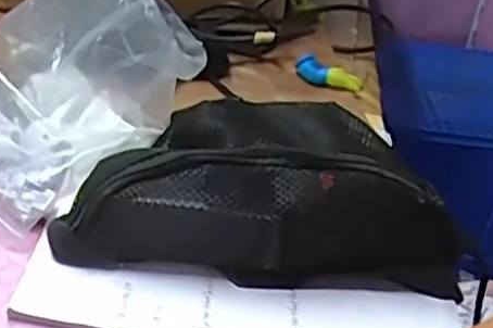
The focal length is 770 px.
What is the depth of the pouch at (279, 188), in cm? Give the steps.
Endpoints: (49, 223), (464, 252)
Physical size: about 29.7 cm
Size in the image = sqrt((464 - 49)^2 + (252 - 223)^2) = 416 px
Distance = focal length * physical size / size in the image = 770 * 29.7 / 416 = 55.0 cm
